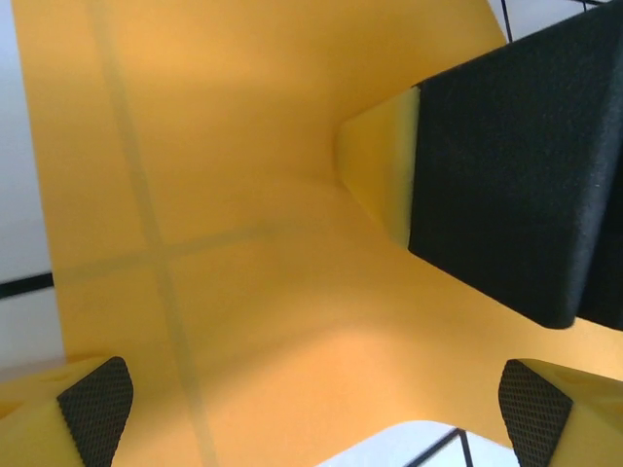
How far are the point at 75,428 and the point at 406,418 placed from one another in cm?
11.3

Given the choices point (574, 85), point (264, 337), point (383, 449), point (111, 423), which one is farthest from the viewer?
point (383, 449)

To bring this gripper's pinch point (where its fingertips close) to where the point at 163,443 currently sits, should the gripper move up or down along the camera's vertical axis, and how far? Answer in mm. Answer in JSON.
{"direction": "down", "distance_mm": 20}

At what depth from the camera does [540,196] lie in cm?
6.9

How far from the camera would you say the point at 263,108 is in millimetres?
123

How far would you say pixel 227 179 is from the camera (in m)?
0.115

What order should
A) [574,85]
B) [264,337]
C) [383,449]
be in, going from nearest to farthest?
[574,85] → [264,337] → [383,449]

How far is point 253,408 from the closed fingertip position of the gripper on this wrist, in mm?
32

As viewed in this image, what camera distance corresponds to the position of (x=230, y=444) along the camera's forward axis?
109 millimetres

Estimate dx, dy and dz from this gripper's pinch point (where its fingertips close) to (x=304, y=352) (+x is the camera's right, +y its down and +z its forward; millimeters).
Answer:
(-3, 4, 31)

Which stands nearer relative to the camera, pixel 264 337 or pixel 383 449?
pixel 264 337

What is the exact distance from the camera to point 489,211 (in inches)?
2.95

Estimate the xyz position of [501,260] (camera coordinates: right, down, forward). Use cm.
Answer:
(3.8, 0.5, 7.7)

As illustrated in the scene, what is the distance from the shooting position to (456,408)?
15.9 cm

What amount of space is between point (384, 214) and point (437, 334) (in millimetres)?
88

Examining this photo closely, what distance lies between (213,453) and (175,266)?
0.054 m

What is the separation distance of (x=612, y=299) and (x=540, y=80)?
4.5cm

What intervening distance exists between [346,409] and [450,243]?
7.8 cm

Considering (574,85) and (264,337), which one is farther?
(264,337)

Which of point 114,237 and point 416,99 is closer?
point 416,99

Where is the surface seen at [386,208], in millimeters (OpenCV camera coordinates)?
(17, -6, 87)

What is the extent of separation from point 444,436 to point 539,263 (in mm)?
112

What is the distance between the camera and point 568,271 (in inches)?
2.78

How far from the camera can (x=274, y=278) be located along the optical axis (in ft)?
0.397

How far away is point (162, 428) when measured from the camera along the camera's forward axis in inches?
3.95

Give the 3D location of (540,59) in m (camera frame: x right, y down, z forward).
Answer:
(0.038, -0.029, 0.063)

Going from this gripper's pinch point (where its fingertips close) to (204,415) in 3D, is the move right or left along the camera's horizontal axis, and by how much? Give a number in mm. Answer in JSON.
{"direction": "left", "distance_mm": 31}
